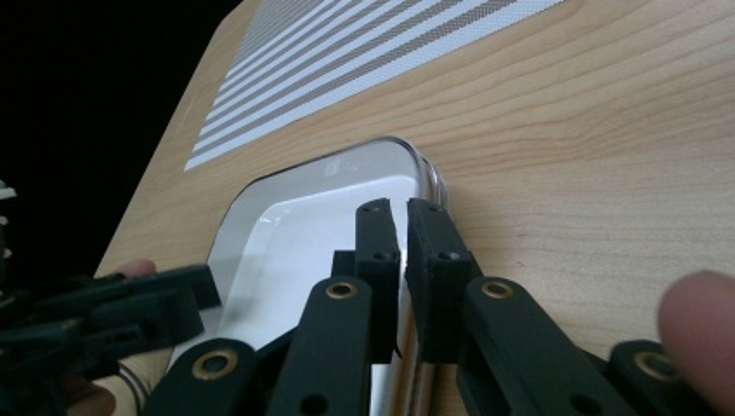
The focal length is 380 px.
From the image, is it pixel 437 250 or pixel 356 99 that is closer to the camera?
pixel 437 250

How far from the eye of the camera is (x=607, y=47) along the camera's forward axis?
0.14 m

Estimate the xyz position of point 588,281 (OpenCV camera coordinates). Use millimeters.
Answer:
(67, 22, 113)

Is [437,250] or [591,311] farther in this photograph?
[591,311]

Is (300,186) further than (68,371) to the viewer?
Yes

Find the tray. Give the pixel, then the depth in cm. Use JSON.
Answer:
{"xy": [394, 146], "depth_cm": 15.9}

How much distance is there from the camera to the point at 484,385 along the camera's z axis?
68 millimetres

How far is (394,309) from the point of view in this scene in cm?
7.8

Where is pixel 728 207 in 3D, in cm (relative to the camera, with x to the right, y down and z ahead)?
(9.5, -0.1, 9.8)

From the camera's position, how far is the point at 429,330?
3.06 inches

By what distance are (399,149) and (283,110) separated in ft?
0.62

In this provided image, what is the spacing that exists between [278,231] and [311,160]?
4.9 cm

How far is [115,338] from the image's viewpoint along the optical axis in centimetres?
15.3

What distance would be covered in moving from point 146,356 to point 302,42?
0.30 metres

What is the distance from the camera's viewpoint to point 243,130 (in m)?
0.36

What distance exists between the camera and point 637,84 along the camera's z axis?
0.13 meters

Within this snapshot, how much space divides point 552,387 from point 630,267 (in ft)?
0.26

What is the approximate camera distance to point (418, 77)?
0.21m
